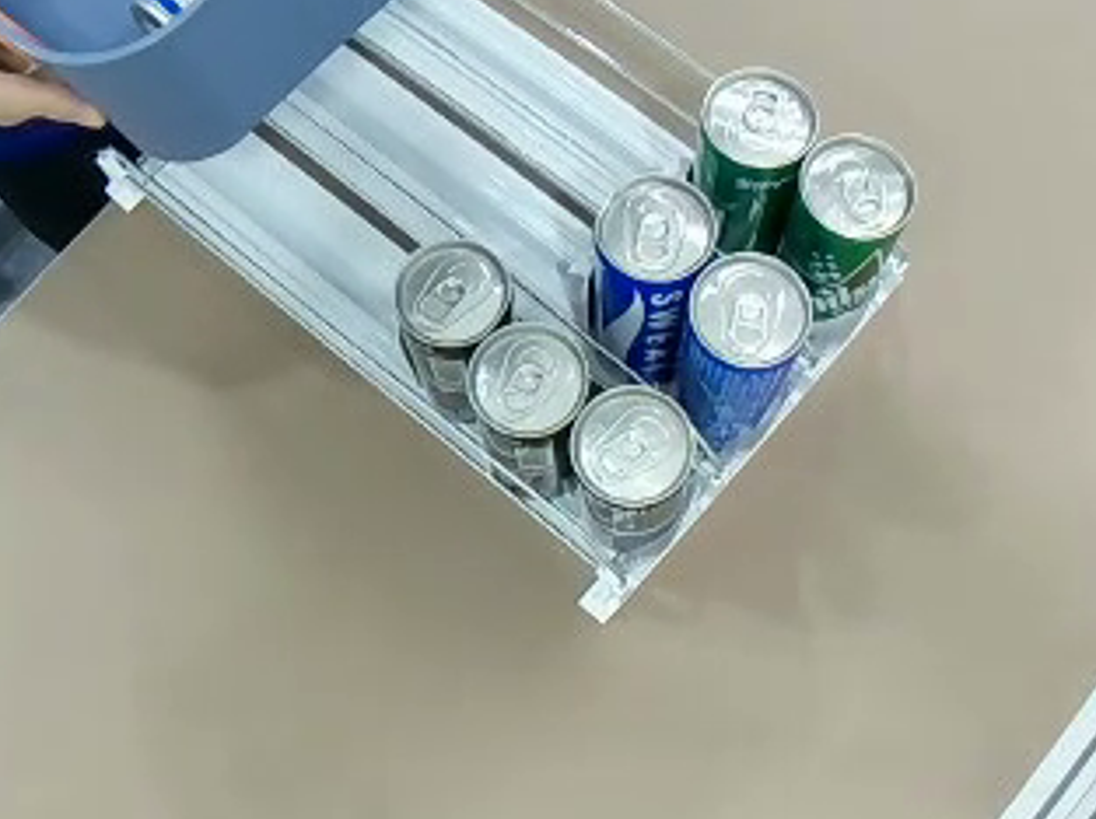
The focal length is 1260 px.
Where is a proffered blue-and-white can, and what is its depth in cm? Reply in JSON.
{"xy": [660, 222], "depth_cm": 51.6}
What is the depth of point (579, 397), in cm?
52.2
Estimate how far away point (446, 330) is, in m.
0.534
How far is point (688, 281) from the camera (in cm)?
51.6
